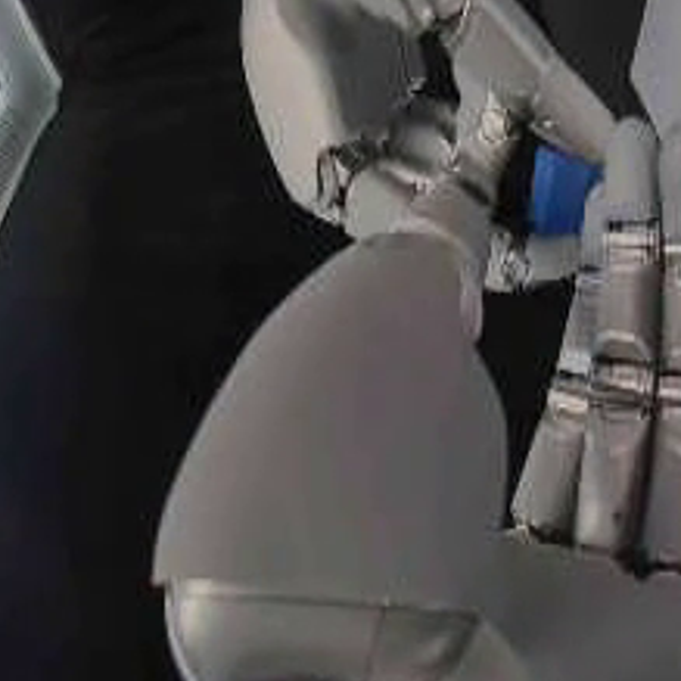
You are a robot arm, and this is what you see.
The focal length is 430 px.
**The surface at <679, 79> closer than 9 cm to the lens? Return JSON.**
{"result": false}

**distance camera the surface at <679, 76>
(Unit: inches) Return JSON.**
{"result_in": 8.4}

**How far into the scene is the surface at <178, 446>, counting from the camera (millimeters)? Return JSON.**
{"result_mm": 777}

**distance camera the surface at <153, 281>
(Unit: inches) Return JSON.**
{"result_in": 37.5}

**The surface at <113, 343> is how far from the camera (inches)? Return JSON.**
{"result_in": 36.2}

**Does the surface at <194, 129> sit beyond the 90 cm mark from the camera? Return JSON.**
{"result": true}

